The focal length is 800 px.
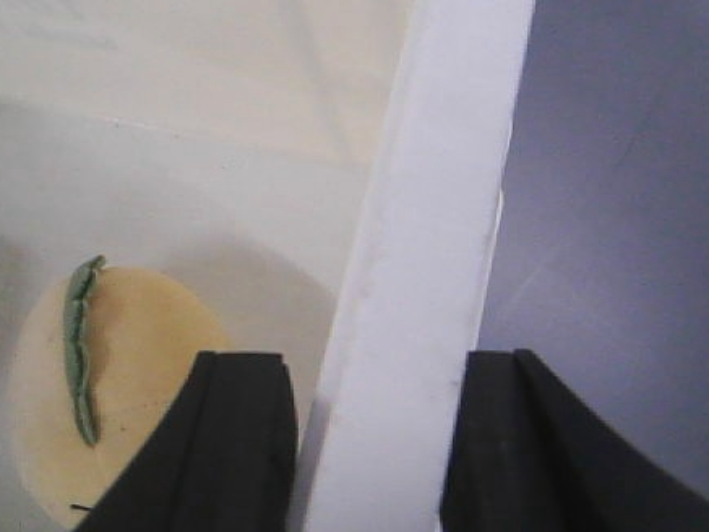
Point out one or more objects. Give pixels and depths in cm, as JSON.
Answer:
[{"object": "yellow-orange plush", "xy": [128, 375], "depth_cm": 25.2}]

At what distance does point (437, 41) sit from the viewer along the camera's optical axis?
0.11 m

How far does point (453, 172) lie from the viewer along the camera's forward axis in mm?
105

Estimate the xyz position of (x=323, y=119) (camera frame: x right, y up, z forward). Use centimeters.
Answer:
(-1.2, 5.6, 30.5)

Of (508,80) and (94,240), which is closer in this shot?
(508,80)

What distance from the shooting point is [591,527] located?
0.07 meters

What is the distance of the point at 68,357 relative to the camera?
0.828 feet

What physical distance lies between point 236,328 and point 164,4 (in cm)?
12.6

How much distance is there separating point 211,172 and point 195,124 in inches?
0.86

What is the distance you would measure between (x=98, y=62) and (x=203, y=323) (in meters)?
0.11

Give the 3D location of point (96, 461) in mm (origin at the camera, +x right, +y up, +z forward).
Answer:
(-76, -57, 247)

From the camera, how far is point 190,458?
0.09 meters

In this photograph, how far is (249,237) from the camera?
1.096 ft

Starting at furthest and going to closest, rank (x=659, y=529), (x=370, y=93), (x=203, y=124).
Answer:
(x=203, y=124) → (x=370, y=93) → (x=659, y=529)

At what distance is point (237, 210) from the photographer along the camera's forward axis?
338mm

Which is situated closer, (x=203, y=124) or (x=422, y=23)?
(x=422, y=23)

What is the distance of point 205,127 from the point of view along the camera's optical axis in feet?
1.11
